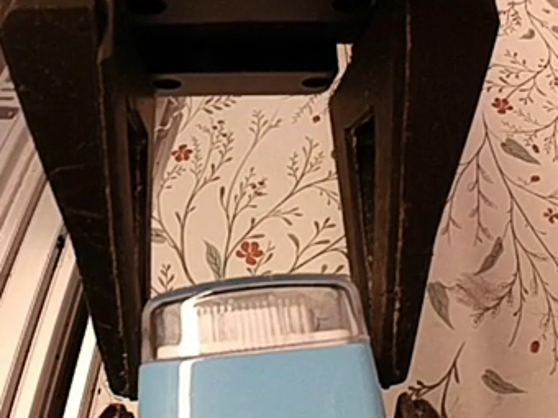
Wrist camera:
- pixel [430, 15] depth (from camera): 3.7 in
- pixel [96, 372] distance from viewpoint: 11.2 in
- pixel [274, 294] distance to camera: 3.7 in
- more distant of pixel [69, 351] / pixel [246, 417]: pixel [69, 351]
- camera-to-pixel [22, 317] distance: 11.7 in
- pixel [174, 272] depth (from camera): 12.8 in
